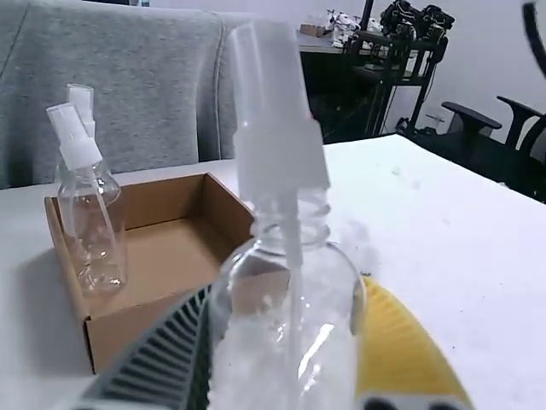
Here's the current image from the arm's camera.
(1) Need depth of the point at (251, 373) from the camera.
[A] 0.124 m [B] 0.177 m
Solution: [A] 0.124 m
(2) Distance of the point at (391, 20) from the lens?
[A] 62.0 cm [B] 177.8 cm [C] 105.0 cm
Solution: [B] 177.8 cm
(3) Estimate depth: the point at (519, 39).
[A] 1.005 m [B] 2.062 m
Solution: [B] 2.062 m
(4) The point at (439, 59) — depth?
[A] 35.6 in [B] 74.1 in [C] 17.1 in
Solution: [B] 74.1 in
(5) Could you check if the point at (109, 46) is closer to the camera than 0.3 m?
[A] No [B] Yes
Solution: [A] No
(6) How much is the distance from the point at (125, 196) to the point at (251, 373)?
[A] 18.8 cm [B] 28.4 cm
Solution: [B] 28.4 cm
